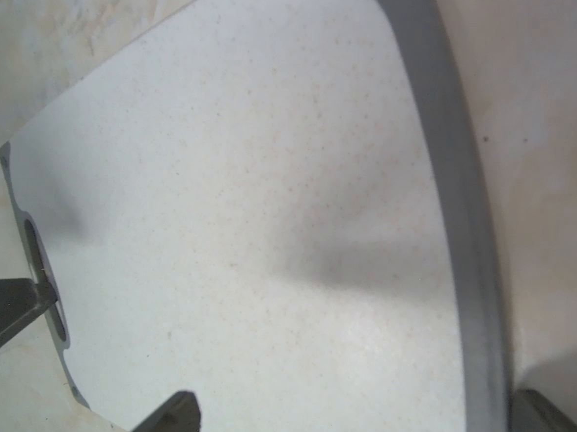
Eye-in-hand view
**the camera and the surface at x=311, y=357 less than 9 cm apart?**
no

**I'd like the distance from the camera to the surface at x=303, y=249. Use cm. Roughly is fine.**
approximately 12 cm

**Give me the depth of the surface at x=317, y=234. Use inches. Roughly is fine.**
approximately 5 in

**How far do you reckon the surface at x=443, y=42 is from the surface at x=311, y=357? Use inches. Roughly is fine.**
approximately 4 in

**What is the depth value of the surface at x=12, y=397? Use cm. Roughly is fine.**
approximately 48 cm

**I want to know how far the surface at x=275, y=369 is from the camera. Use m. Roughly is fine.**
approximately 0.15 m

